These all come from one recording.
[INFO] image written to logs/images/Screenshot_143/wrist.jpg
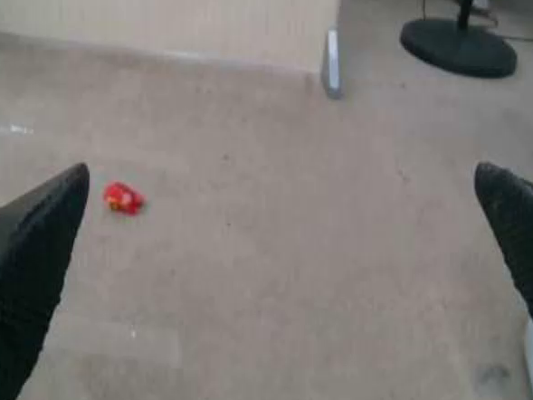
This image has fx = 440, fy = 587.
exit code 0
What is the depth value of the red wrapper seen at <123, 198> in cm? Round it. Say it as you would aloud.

Seventy-eight centimetres

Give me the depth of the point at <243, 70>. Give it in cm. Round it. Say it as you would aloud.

One hundred twenty-nine centimetres

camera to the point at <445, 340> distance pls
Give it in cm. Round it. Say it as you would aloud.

Sixty-six centimetres

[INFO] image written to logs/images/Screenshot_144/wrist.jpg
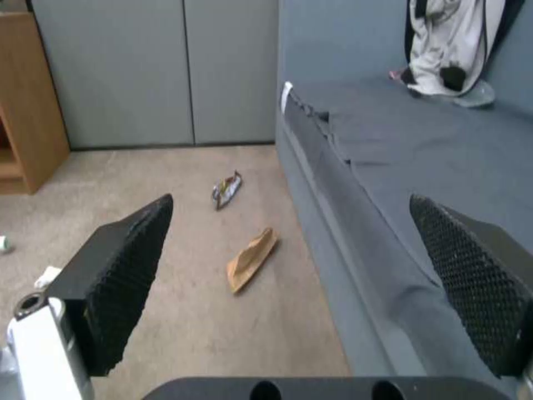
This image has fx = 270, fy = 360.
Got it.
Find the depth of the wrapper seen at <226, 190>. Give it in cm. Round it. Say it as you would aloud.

One hundred three centimetres

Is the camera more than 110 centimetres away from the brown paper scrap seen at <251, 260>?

No

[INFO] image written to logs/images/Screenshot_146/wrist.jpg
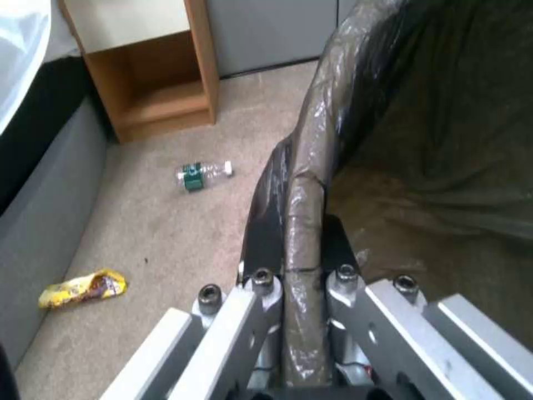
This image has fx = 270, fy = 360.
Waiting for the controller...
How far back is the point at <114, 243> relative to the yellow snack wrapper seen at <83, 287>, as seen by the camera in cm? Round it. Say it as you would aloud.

Eleven centimetres

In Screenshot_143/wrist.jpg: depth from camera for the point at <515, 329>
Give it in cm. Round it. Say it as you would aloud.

Sixty-nine centimetres

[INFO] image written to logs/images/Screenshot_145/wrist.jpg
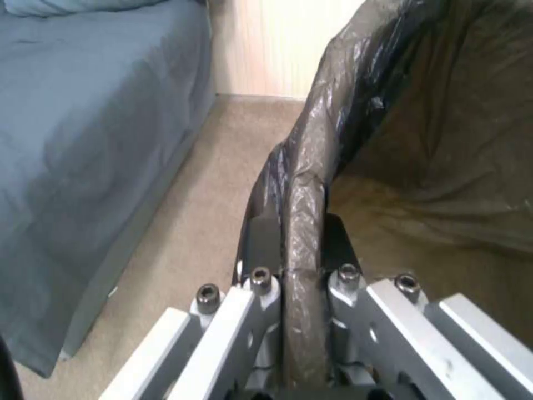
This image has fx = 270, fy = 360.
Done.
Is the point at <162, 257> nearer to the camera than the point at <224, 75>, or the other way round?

The point at <162, 257>

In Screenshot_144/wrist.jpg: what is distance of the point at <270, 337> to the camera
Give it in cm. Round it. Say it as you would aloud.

Sixty-one centimetres

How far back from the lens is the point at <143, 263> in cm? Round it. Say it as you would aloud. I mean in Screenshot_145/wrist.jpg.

Sixty-six centimetres

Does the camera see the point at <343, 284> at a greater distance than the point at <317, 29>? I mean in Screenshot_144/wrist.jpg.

No

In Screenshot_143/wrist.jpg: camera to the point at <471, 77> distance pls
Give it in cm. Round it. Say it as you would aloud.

One hundred forty-five centimetres

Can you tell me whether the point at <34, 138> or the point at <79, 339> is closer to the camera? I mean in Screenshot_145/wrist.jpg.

The point at <34, 138>

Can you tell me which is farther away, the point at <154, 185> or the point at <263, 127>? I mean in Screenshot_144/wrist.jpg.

The point at <263, 127>

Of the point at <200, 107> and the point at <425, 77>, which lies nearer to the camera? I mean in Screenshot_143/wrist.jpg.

The point at <200, 107>

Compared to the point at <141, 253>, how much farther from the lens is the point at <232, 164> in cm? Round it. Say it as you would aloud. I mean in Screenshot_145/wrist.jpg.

Fifteen centimetres

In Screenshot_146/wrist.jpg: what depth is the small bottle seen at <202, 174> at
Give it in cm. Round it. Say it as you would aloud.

Eighty-three centimetres

